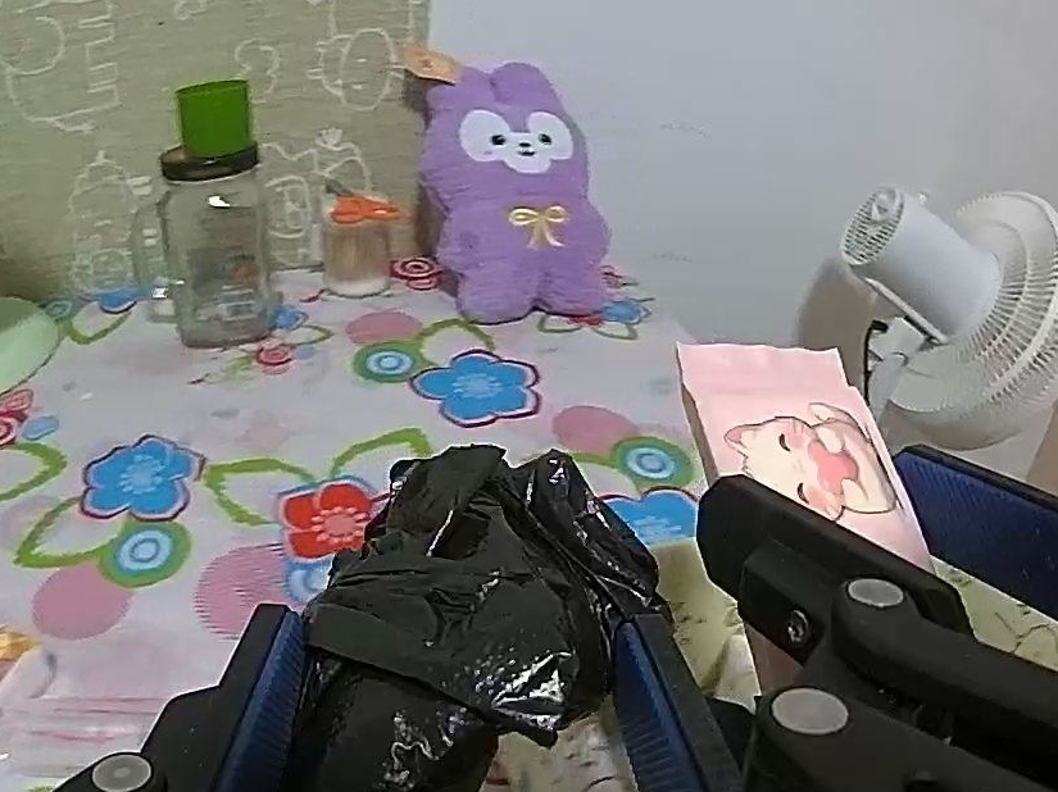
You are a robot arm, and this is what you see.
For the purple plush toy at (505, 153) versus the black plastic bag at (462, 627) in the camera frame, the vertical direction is up.
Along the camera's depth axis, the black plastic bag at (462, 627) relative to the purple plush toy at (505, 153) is closer.
